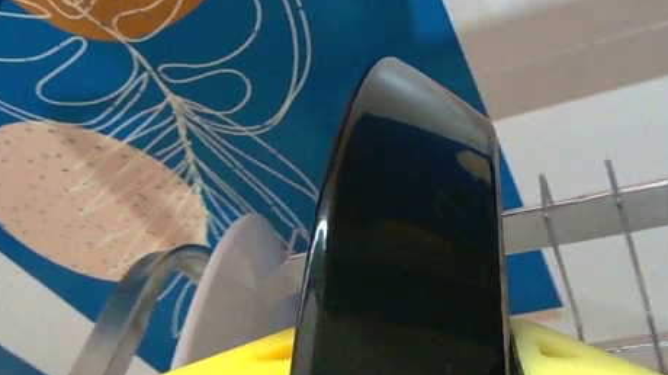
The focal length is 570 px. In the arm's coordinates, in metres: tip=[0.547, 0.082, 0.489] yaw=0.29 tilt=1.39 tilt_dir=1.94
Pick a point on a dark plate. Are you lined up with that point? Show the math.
Dark plate: pixel (401, 281)
Where the gripper would land if it went straight down: (413, 352)
Offset right in the picture ≈ 0.007 m (as if seen from straight overhead; perspective puts the point's pixel left of the landing spot)
Offset up in the picture ≈ -0.004 m
Picture right, in the arm's axes = (cos(yaw), sin(yaw)) = (cos(0.29), sin(0.29)) = (0.958, 0.286)
Picture up, in the arm's axes = (-sin(yaw), cos(yaw)) = (-0.286, 0.958)
Move = offset right × picture right + offset up × picture up = 0.007 × (0.958, 0.286) + (-0.004) × (-0.286, 0.958) = (0.008, -0.002) m
Goal = tip + move = (0.547, 0.082) + (0.008, -0.002) = (0.555, 0.080) m
Length of the move = √(0.008² + (-0.002)²) = 0.008 m
Lined up (within 0.02 m)? 0.008 < 0.02, so yes
